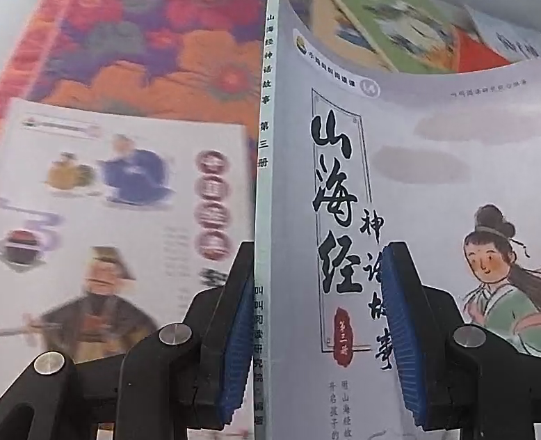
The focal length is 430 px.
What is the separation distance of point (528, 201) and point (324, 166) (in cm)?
9.4

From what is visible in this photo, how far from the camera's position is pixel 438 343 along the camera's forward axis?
0.083 m

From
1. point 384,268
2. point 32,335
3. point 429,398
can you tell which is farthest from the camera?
point 32,335

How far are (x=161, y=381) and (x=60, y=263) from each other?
17.2cm

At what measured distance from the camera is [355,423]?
11.9 centimetres

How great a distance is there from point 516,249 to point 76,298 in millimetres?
214

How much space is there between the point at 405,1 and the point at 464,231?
1.388 feet

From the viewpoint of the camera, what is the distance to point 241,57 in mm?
342

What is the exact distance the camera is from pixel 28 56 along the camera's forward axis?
28.5 centimetres

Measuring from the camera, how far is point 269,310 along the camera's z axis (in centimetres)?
11.1

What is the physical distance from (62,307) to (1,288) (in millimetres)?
38

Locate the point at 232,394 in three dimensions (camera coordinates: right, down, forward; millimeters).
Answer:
(-8, 36, 82)

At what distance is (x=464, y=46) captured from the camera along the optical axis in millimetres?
434

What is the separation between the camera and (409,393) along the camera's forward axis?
81 millimetres

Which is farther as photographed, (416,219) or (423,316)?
(416,219)

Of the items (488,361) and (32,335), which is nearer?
(488,361)

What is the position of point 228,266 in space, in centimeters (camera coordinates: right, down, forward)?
(-2.4, 2.7, 24.7)

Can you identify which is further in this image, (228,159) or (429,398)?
(228,159)

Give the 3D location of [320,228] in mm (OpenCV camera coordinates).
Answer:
(16, 3, 135)

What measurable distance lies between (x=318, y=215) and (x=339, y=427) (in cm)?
6.7

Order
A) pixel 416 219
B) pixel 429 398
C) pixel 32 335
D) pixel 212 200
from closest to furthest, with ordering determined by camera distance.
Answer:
pixel 429 398
pixel 416 219
pixel 32 335
pixel 212 200

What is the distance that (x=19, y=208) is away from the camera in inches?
8.71

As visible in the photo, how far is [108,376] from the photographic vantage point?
0.079m
